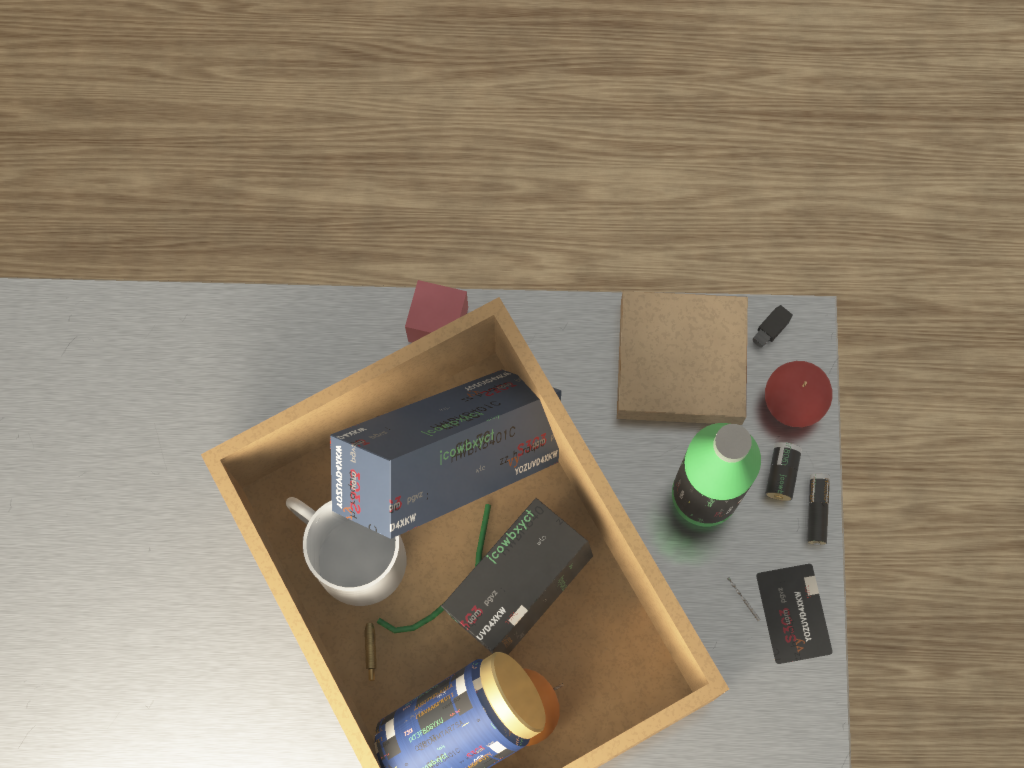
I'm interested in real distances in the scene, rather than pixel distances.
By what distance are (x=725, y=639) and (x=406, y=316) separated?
435 millimetres

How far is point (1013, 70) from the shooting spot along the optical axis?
97.84 inches

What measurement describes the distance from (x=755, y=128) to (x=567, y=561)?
1.243m

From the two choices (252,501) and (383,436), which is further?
(252,501)

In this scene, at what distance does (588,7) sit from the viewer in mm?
2519

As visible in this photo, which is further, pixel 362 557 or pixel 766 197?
pixel 766 197

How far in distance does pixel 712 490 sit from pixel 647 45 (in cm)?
130.7

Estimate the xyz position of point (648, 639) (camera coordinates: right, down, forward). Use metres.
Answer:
(0.126, 0.236, 1.461)

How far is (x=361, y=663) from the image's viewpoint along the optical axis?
145.6 centimetres

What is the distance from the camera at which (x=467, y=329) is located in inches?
56.05

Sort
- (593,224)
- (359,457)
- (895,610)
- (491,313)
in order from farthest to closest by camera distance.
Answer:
(593,224) > (895,610) > (491,313) > (359,457)

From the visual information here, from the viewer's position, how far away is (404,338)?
1545 millimetres

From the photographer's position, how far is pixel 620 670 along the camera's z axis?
1453 mm

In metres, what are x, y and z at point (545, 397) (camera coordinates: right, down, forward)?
(0.030, 0.012, 1.404)

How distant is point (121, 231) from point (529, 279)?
0.628m

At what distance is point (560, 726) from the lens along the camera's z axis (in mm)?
1439

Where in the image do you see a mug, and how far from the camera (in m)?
(349, 555), 1.480 m

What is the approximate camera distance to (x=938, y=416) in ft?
7.649

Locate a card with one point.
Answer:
[794, 613]
